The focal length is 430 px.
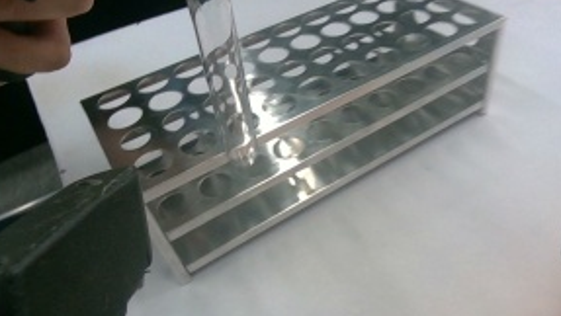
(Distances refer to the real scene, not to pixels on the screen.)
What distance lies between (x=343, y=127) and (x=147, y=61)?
0.831 ft

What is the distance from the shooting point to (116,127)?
0.767ft

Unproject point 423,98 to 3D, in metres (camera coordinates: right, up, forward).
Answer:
(0.090, 0.037, 0.261)

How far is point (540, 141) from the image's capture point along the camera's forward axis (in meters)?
0.28

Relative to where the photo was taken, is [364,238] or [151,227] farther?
[364,238]

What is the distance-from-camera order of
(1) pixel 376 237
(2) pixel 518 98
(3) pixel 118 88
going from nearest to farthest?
1. (1) pixel 376 237
2. (3) pixel 118 88
3. (2) pixel 518 98

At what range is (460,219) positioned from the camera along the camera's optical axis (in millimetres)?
240

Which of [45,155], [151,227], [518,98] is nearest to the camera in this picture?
[151,227]

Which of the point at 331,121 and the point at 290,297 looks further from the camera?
the point at 331,121

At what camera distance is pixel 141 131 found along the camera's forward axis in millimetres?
227

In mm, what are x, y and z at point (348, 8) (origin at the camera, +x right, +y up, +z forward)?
(48, 103, 297)

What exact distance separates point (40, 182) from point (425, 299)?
1317 millimetres

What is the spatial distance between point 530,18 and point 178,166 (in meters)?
0.37

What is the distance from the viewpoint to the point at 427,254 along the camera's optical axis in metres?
0.23

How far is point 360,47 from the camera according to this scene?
256mm

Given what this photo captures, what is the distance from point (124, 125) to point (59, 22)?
5.5 centimetres

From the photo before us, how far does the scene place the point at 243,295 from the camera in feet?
0.75

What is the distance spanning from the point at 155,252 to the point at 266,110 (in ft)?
0.37

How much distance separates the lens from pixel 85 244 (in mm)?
65

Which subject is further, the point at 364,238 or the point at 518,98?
the point at 518,98

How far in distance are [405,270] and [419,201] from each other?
50mm

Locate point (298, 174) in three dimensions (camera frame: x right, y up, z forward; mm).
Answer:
(11, -10, 257)

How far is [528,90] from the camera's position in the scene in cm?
31.5
